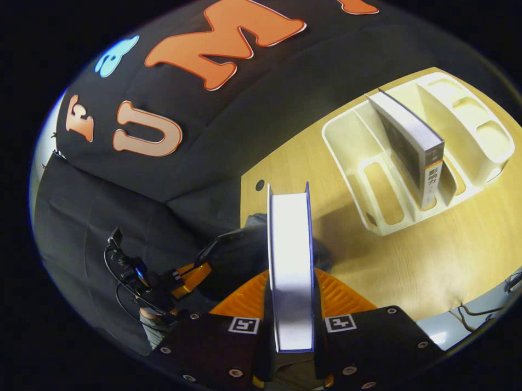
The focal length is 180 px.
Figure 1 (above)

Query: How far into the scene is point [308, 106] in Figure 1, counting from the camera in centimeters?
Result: 53.7 cm from the camera.
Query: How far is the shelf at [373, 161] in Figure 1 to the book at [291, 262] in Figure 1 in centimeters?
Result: Estimated: 40.2 cm.
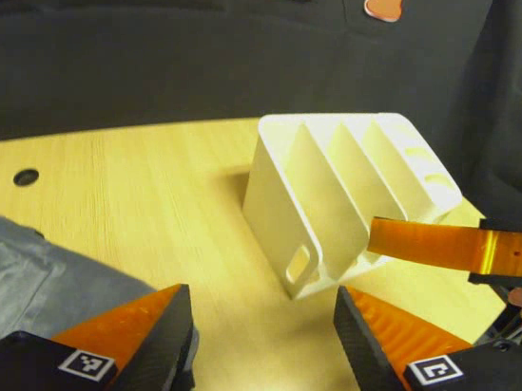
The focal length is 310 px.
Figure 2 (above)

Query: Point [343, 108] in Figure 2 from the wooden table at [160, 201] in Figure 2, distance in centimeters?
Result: Straight line: 71.2 cm.
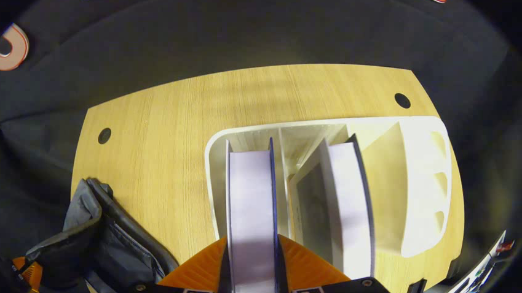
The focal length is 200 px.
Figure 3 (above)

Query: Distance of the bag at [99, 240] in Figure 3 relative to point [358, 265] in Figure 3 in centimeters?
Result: Roughly 52.3 cm.
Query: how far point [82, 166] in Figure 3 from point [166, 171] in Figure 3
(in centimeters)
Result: Around 35.6 cm.
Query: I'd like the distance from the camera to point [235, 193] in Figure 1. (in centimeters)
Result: I'd estimate 102.2 cm.
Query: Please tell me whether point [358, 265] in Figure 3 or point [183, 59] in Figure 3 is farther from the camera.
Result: Point [183, 59] in Figure 3.
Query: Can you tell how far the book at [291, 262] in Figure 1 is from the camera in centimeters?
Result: It's 12.4 cm away.
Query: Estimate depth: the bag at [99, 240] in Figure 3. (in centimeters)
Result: It's 29.9 cm away.
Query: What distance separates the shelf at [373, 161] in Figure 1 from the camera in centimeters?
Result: Close to 38.1 cm.
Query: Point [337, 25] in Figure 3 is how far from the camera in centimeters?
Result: Depth: 31.9 cm.
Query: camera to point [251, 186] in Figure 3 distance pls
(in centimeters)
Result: Depth: 14.1 cm.
